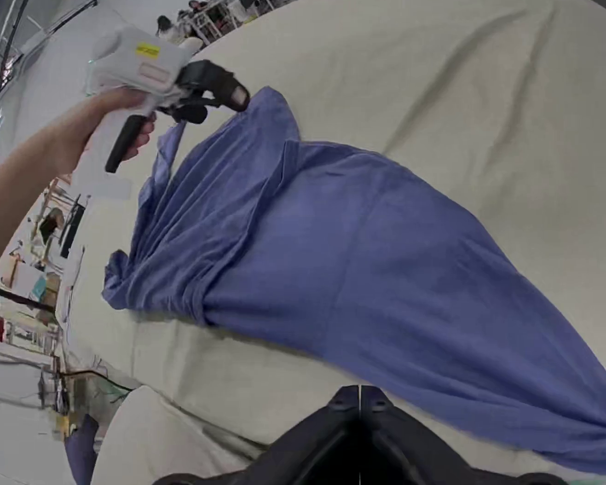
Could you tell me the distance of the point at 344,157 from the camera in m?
0.256

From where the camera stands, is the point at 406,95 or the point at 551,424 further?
the point at 406,95

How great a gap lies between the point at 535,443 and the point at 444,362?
0.096 metres

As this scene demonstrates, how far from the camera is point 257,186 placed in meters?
0.292

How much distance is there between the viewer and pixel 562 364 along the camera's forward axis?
9.9 cm

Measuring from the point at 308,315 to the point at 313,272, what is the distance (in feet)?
0.116

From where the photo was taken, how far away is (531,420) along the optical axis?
0.097m

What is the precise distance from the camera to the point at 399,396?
147 millimetres

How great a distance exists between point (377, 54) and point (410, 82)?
0.118m

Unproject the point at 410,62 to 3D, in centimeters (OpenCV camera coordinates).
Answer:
(13.6, -26.4, 29.8)

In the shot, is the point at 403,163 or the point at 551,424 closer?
the point at 551,424

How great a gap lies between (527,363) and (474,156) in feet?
0.583

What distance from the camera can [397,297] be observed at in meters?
0.173

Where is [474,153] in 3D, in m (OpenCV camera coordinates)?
(0.148, -0.085, 0.193)

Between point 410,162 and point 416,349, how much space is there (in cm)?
16.2

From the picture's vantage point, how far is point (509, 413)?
10.7 centimetres

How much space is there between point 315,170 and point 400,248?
13.0 cm

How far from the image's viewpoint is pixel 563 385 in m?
0.093

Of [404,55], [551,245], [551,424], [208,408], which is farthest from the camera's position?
[404,55]

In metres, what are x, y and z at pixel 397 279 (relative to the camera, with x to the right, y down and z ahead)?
(0.068, 0.026, 0.179)

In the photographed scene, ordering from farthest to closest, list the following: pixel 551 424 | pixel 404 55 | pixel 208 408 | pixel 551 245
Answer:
pixel 404 55 → pixel 208 408 → pixel 551 245 → pixel 551 424

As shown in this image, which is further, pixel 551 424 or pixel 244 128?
pixel 244 128

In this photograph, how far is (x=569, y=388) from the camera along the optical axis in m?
0.089
